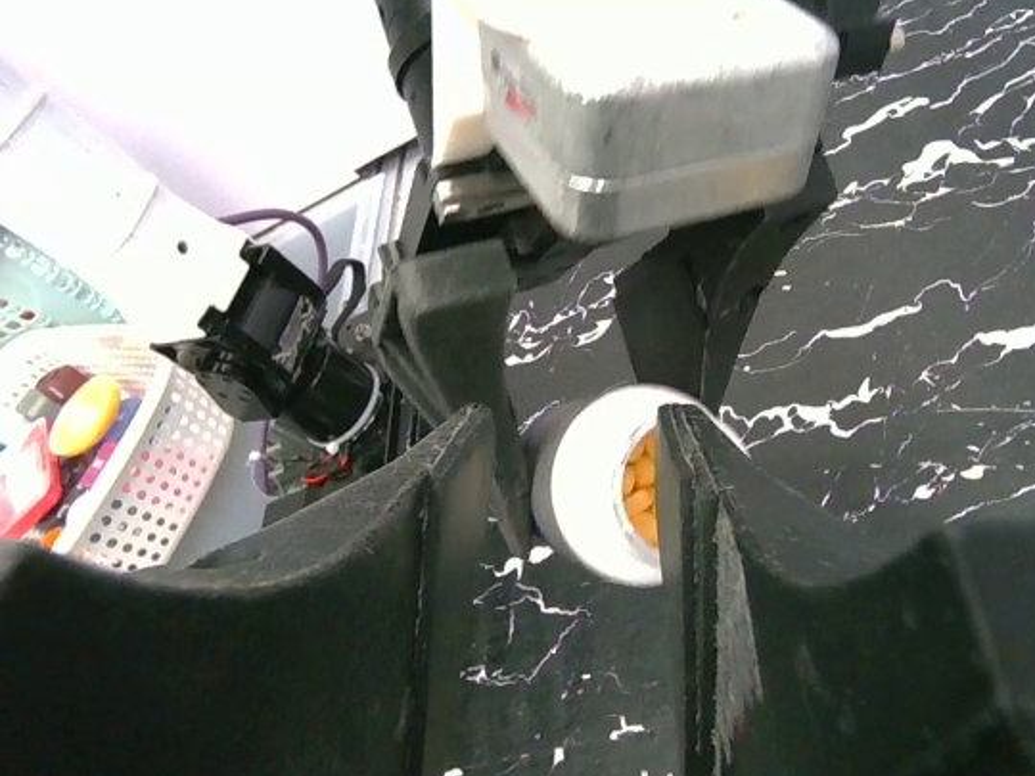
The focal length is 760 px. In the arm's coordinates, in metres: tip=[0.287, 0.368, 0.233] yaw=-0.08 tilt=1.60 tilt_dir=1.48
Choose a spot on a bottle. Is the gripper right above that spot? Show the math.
Bottle: at (585, 508)
Where the gripper would land: (833, 689)
Gap right in the picture ≈ -0.017 m
Gap up in the picture ≈ 0.003 m
Picture right, in the arm's axes = (cos(yaw), sin(yaw)) = (cos(-0.08), sin(-0.08)) = (0.997, -0.080)
Picture up, in the arm's axes = (-sin(yaw), cos(yaw)) = (0.080, 0.997)
Move = gap right * picture right + gap up * picture up = -0.017 * (0.997, -0.080) + 0.003 * (0.080, 0.997) = (-0.017, 0.004) m
Target = tip + move = (0.287, 0.368) + (-0.017, 0.004) = (0.270, 0.372) m
Length of the move = sqrt((-0.017)^2 + 0.004^2) = 0.017 m
Lined up (within 0.02 m)? 0.017 < 0.02, so yes
